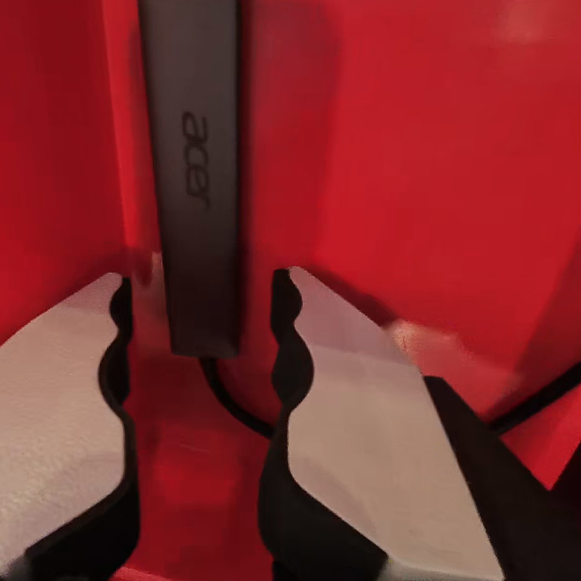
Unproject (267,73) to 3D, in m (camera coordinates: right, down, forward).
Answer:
(-0.007, -0.049, 0.119)

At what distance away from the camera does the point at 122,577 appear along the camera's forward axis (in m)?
0.152

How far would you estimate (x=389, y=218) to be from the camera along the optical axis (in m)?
0.135

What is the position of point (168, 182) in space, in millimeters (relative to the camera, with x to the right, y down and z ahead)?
(-31, -27, 125)

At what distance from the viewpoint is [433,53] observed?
11.4 cm

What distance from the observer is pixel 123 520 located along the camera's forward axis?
6.8 cm

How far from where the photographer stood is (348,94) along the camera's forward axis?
120 millimetres

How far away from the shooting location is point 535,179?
12.6 centimetres

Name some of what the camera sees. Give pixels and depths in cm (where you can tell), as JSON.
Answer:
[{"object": "thin black cable", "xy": [230, 401]}, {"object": "slim grey hub", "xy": [191, 69], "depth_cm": 11.1}]

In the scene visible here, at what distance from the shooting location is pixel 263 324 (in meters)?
0.157

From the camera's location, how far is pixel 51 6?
0.098m
